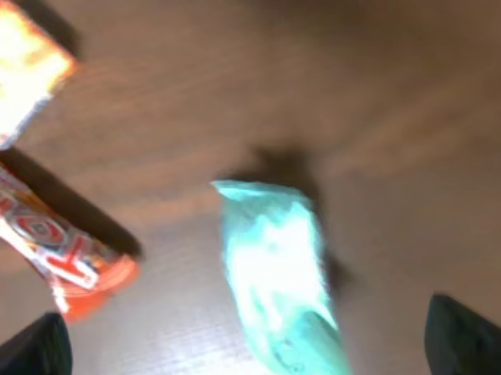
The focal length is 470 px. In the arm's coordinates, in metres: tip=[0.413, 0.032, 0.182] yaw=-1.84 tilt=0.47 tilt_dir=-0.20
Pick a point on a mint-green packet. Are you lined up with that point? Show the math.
Mint-green packet: pixel (272, 234)
Where the gripper would land: (244, 248)
Error right in the picture ≈ 0.015 m
Error up in the picture ≈ 0.007 m
Picture right, in the arm's axes = (cos(yaw), sin(yaw)) = (cos(-1.84), sin(-1.84)) = (-0.266, -0.964)
Picture up, in the arm's axes = (-sin(yaw), cos(yaw)) = (0.964, -0.266)
Move = error right × picture right + error up × picture up = 0.015 × (-0.266, -0.964) + 0.007 × (0.964, -0.266) = (0.003, -0.016) m
Goal = tip + move = (0.413, 0.032) + (0.003, -0.016) = (0.416, 0.016) m
Distance to move = √(0.003² + (-0.016)²) = 0.016 m
Lined up (within 0.02 m)? 0.016 < 0.02, so yes
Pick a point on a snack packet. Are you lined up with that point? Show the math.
Snack packet: pixel (83, 270)
Where the gripper would land: (244, 248)
Error right in the picture ≈ -0.088 m
Error up in the picture ≈ -0.015 m
Picture right, in the arm's axes = (cos(yaw), sin(yaw)) = (cos(-1.84), sin(-1.84)) = (-0.266, -0.964)
Picture up, in the arm's axes = (-sin(yaw), cos(yaw)) = (0.964, -0.266)
Move = error right × picture right + error up × picture up = -0.088 × (-0.266, -0.964) + (-0.015) × (0.964, -0.266) = (0.009, 0.089) m
Goal = tip + move = (0.413, 0.032) + (0.009, 0.089) = (0.422, 0.121) m
Distance to move = √(0.009² + 0.089²) = 0.089 m
Lined up (within 0.02 m)? 0.089 ≥ 0.02, so no
